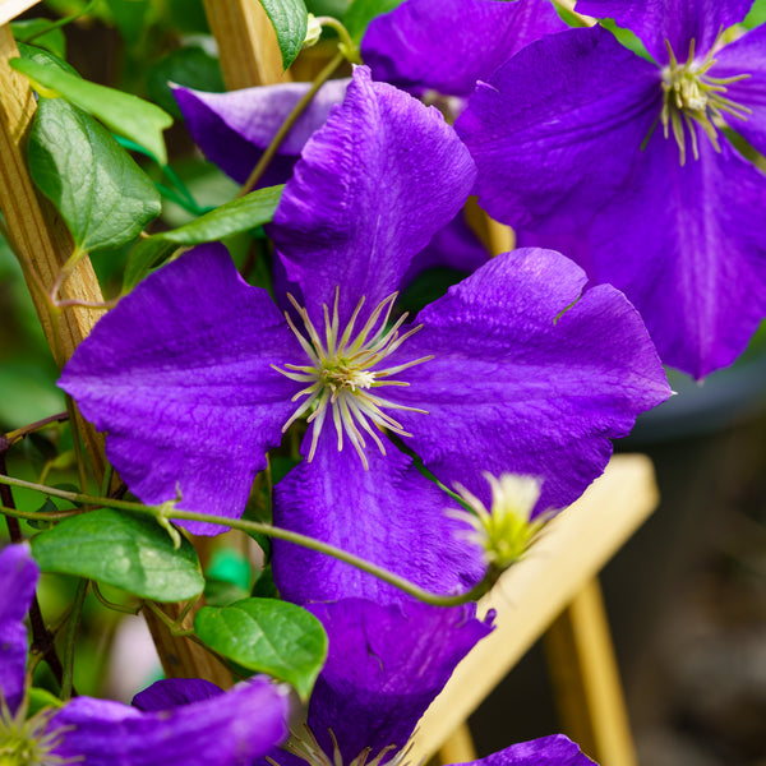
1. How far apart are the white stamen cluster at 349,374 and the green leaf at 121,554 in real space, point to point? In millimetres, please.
roughly 64 mm
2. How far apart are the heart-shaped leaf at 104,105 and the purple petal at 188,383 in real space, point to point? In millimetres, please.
roughly 52 mm
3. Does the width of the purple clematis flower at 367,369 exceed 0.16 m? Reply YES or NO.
NO
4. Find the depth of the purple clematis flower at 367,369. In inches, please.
roughly 11.9 in
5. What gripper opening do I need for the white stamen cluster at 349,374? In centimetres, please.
roughly 3.2 cm
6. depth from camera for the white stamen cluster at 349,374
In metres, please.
roughly 0.299 m
